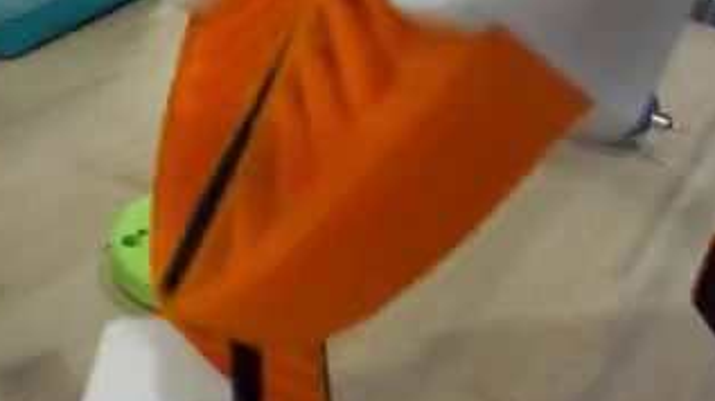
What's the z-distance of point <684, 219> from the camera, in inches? 20.5 inches
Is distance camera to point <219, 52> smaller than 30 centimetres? yes
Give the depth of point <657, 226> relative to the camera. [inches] 20.0 inches
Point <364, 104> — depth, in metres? 0.114 metres
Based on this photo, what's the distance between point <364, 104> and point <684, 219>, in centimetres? 45.4 centimetres
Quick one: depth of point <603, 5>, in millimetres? 107 millimetres
